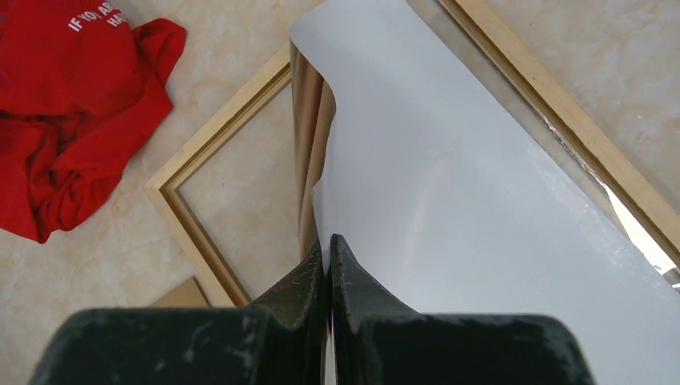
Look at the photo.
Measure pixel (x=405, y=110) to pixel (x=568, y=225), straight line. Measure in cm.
15.0 cm
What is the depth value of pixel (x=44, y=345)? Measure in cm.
41.3 cm
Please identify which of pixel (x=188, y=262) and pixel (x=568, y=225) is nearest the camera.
pixel (x=568, y=225)
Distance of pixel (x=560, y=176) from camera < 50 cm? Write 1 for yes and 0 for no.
1
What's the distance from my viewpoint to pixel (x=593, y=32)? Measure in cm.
25.2 cm
